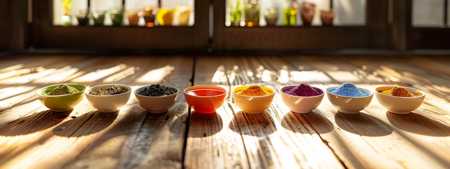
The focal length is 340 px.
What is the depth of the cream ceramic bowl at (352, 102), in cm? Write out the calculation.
Edges: (326, 93), (373, 96)
Real size: about 13.6 cm
Size in the image = sqrt((373 - 326)^2 + (96 - 93)^2) = 47 px
Distance = focal length * real size / size in the image = 340 * 13.6 / 47 = 98.4 cm
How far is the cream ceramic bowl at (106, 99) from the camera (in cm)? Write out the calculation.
Edges: (85, 95), (131, 92)
Real size: about 13.1 cm
Size in the image = sqrt((131 - 85)^2 + (95 - 92)^2) = 46 px
Distance = focal length * real size / size in the image = 340 * 13.1 / 46 = 96.8 cm
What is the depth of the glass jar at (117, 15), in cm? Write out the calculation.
Edges: (116, 6), (116, 26)
Real size: about 13.9 cm
Size in the image = 26 - 6 = 20 px
Distance = focal length * real size / size in the image = 340 * 13.9 / 20 = 236.3 cm
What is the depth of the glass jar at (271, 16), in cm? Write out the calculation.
Edges: (271, 7), (271, 26)
Real size: about 13.3 cm
Size in the image = 26 - 7 = 19 px
Distance = focal length * real size / size in the image = 340 * 13.3 / 19 = 238.0 cm
